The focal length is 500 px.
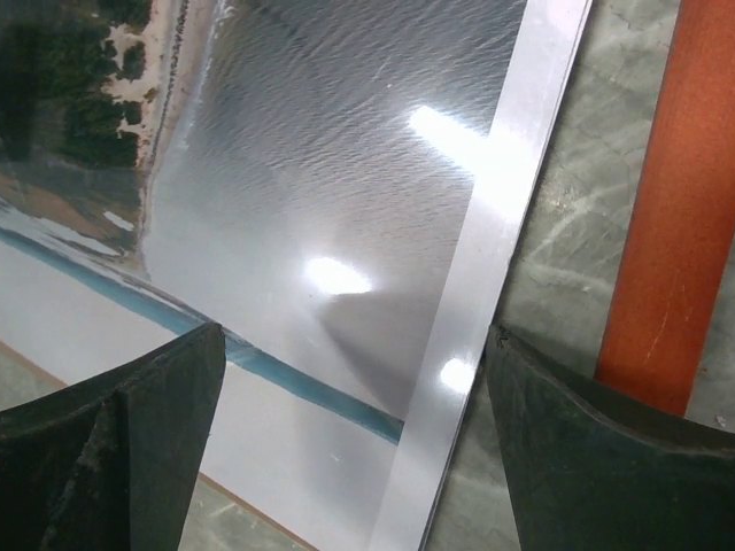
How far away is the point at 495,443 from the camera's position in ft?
0.509

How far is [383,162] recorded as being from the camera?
161mm

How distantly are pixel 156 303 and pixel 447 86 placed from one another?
14.9cm

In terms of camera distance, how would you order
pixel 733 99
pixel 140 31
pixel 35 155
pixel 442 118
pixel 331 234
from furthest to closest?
pixel 35 155, pixel 140 31, pixel 331 234, pixel 442 118, pixel 733 99

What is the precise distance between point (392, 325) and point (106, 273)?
0.143 m

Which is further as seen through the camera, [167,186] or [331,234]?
[167,186]

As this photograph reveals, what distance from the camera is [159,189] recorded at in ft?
0.679

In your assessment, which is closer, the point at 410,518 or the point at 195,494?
the point at 410,518

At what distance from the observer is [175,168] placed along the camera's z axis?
0.662 ft

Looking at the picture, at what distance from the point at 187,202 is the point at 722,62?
6.99 inches

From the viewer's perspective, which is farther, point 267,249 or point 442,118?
point 267,249

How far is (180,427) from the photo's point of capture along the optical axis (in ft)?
0.378

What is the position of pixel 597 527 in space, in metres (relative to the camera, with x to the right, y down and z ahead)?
(0.035, 0.038, 0.074)

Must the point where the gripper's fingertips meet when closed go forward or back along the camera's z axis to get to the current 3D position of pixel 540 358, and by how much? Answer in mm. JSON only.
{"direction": "back", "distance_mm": 35}

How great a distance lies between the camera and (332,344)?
0.177 metres

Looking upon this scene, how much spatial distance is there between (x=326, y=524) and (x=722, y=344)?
0.144 m

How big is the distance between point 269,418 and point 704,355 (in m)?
0.146

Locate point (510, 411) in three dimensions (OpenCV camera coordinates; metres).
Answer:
(0.035, 0.033, 0.121)

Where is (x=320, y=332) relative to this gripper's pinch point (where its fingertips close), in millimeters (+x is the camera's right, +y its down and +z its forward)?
(-12, 2, 29)

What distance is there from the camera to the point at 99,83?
217 millimetres

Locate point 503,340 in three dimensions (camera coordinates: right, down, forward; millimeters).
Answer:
(35, 17, 129)

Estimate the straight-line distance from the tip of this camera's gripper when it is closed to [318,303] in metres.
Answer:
0.032

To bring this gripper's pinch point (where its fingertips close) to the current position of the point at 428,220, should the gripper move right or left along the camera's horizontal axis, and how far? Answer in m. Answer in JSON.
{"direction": "right", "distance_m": 0.024}

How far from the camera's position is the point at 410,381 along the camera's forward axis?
0.166 metres

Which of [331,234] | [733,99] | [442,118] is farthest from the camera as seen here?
[331,234]

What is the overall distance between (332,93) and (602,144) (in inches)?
3.38

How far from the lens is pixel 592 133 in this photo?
0.440 ft
